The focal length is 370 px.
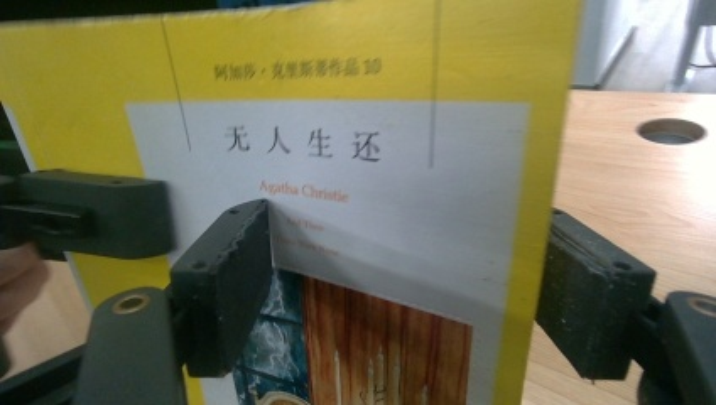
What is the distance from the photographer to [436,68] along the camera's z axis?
0.076 meters

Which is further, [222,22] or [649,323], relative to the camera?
[222,22]

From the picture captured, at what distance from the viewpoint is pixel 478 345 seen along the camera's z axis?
0.314 feet

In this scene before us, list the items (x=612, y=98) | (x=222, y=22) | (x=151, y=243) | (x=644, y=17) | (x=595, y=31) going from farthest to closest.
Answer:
(x=644, y=17) > (x=595, y=31) > (x=612, y=98) > (x=151, y=243) > (x=222, y=22)

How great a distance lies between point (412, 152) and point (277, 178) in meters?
0.037

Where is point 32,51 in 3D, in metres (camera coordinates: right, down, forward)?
(-0.098, -0.046, 0.111)

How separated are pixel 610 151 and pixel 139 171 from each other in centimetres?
38.2

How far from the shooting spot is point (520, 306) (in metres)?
0.075

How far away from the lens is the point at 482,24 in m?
0.070

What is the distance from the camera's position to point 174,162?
0.362 ft

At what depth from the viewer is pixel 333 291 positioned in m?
0.108

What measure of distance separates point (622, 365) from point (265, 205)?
3.21 inches

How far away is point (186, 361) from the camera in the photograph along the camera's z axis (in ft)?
0.222

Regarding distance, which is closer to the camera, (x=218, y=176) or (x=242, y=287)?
(x=242, y=287)

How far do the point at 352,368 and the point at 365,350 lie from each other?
1.0 cm

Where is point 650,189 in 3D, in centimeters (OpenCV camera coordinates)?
(23.4, -1.0, 29.0)

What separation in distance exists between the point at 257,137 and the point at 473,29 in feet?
0.192

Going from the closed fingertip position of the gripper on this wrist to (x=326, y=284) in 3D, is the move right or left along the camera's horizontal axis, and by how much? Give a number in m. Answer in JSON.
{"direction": "left", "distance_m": 0.018}

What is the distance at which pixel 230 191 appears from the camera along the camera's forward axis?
0.096 meters

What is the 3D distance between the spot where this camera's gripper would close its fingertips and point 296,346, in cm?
5.2

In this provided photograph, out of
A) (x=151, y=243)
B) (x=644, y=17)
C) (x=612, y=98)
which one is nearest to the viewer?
(x=151, y=243)

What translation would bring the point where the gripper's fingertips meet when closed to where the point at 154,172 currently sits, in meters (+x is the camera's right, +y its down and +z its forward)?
(-0.072, -0.016, 0.001)

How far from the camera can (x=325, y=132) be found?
0.091 m

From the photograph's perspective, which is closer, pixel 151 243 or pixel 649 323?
pixel 649 323

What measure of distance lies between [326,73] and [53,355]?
372mm

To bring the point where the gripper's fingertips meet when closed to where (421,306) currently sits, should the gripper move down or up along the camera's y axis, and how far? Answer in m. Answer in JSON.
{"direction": "down", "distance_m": 0.022}

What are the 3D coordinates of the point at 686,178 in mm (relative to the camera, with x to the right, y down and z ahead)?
(262, -19, 290)
